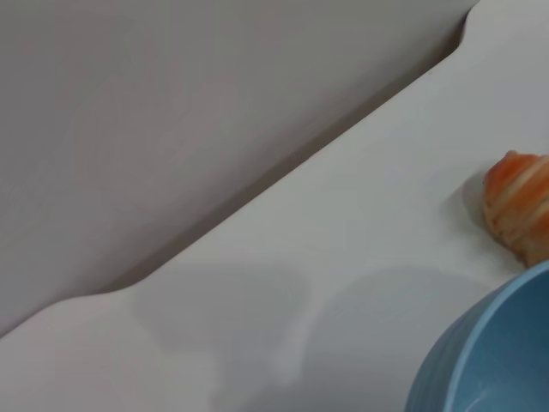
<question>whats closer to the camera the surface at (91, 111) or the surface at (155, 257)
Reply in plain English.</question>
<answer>The surface at (91, 111) is in front.</answer>
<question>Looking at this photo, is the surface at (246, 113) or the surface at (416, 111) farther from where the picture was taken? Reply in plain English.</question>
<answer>Farther: the surface at (416, 111)</answer>
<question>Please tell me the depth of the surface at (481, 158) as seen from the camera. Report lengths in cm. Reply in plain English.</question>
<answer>Approximately 36.3cm.</answer>
